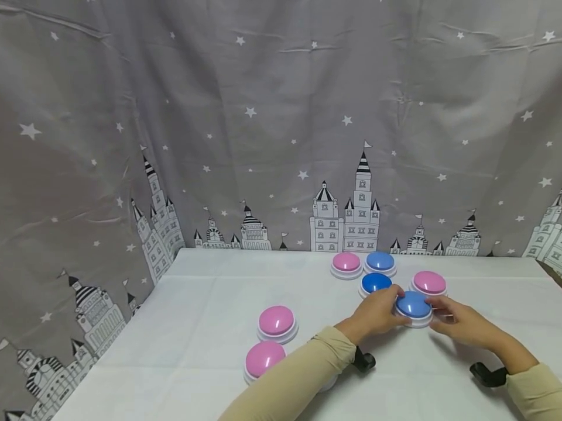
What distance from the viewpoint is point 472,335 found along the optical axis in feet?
1.44

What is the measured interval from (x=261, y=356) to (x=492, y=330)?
40.4 cm

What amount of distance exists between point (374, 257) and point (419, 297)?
0.532 ft

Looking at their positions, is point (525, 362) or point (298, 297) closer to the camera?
point (525, 362)

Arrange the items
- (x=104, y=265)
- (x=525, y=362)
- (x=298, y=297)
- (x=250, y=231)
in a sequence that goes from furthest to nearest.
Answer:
1. (x=250, y=231)
2. (x=298, y=297)
3. (x=104, y=265)
4. (x=525, y=362)

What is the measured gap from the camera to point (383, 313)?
0.51 metres

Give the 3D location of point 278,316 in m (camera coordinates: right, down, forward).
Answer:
(-0.003, 0.248, 0.596)

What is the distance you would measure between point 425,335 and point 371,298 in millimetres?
144

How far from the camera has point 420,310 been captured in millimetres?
580

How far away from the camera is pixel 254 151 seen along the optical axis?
2.234ft

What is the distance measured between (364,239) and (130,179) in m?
0.59

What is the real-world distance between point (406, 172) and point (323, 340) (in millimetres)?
448

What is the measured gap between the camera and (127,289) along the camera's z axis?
667 mm

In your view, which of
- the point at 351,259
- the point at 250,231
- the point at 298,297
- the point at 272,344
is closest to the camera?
the point at 272,344

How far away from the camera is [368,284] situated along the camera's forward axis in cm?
65.2

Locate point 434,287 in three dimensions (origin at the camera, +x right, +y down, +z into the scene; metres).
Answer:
(0.360, 0.201, 0.625)

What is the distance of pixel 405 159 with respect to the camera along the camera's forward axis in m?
0.62

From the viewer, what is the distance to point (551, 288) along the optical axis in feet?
1.94

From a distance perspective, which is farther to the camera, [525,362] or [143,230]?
[143,230]

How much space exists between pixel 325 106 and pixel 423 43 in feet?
0.74

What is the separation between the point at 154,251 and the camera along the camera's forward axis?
757mm

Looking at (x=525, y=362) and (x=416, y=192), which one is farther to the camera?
(x=416, y=192)

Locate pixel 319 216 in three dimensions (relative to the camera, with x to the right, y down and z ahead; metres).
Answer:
(0.107, 0.019, 0.760)
